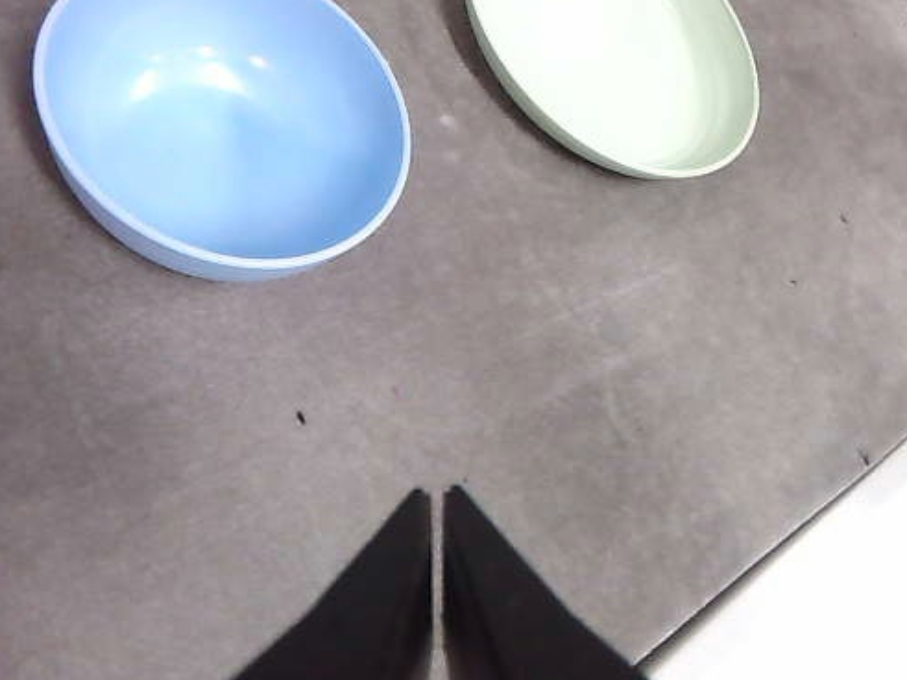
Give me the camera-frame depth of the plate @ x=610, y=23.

Approximately 20.0 inches.

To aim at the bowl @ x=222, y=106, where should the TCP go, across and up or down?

Move 3.6 inches left and 1.1 inches up.

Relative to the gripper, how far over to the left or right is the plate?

Just about 4.0 inches right.

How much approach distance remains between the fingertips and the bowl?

About 10.2 inches, forward only.

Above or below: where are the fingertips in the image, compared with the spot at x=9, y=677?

The fingertips appear above the spot at x=9, y=677 in the image.

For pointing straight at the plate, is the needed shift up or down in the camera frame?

Up from the camera's view.

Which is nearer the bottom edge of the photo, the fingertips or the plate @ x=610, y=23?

The fingertips are nearer the bottom of the photo than the plate @ x=610, y=23.

